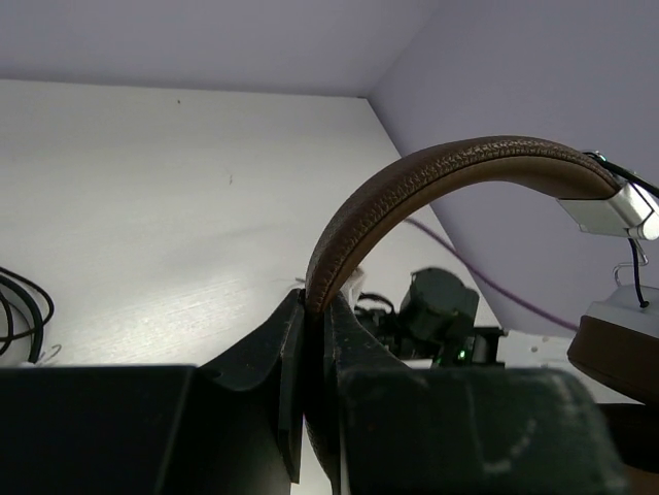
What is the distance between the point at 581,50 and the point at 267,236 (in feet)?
1.972

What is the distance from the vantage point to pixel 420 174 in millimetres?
123

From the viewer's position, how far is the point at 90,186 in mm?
517

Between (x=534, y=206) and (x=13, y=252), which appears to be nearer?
(x=13, y=252)

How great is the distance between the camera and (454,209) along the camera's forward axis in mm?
890

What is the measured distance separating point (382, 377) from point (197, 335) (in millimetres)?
508

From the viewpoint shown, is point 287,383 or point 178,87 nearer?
point 287,383

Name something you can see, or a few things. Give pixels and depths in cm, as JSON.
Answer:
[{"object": "headphones", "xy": [432, 180], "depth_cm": 12.3}]

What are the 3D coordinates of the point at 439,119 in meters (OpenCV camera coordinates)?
(0.231, -0.290, 0.869)

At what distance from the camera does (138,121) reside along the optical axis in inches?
23.73

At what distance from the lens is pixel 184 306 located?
0.512 metres

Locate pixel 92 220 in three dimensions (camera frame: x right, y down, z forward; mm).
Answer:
(-300, -41, 499)

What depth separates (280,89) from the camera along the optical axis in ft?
2.687

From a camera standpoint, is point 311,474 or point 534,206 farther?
point 534,206

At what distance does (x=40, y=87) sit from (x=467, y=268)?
0.817 meters

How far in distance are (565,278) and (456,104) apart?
408 mm

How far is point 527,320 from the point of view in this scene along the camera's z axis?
0.822m

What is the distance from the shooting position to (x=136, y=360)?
454 mm
